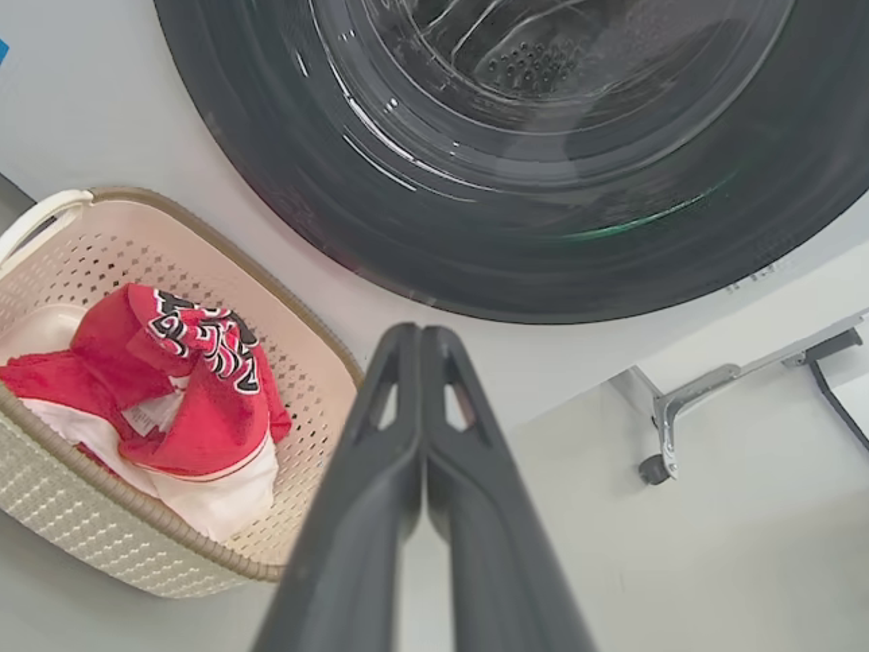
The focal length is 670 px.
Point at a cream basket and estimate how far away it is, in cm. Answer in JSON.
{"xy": [94, 239], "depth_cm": 48.8}
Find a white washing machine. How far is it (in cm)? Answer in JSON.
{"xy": [562, 37], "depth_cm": 43.7}
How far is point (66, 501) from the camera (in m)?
0.375
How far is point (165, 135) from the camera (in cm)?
49.2
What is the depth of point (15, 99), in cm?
50.5
